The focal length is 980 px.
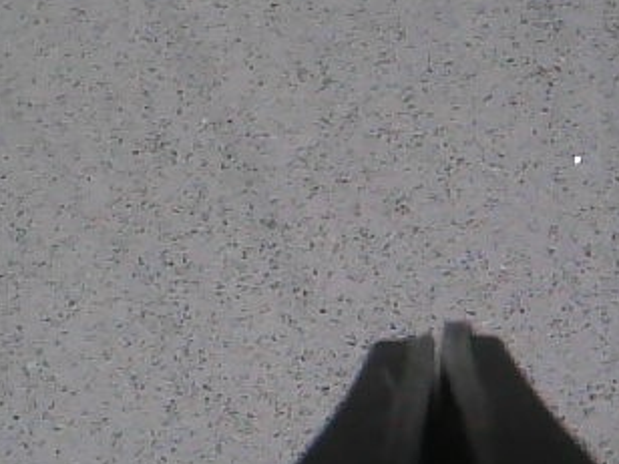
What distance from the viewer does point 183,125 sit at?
51.0 centimetres

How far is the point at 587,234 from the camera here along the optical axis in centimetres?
41.1

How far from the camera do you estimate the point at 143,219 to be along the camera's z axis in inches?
19.14

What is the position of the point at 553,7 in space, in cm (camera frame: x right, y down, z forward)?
(12.2, -11.3, 48.0)

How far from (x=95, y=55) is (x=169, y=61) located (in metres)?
0.046

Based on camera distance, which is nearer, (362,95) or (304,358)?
(304,358)

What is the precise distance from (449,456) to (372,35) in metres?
0.418

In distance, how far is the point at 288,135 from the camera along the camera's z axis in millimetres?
487

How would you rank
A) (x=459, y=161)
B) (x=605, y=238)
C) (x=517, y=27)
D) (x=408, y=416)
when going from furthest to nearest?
(x=517, y=27) > (x=459, y=161) > (x=605, y=238) > (x=408, y=416)

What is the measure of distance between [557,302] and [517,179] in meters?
0.064

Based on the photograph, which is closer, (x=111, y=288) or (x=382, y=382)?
(x=382, y=382)

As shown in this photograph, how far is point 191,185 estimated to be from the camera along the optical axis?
48.8 centimetres

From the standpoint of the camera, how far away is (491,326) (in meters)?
0.404

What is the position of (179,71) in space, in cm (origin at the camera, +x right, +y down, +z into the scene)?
(-6.8, -8.5, 53.1)

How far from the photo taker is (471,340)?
115mm

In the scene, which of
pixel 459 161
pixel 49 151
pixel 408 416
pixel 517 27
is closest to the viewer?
pixel 408 416

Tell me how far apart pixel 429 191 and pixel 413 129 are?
0.122 ft

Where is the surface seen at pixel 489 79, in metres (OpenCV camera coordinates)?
(0.087, -0.074, 0.468)

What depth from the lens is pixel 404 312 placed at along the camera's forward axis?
16.51 inches

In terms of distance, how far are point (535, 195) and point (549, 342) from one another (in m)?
0.070

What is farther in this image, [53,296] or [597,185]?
[53,296]

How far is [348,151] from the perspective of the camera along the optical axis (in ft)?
1.545

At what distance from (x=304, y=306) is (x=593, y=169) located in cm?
14.1
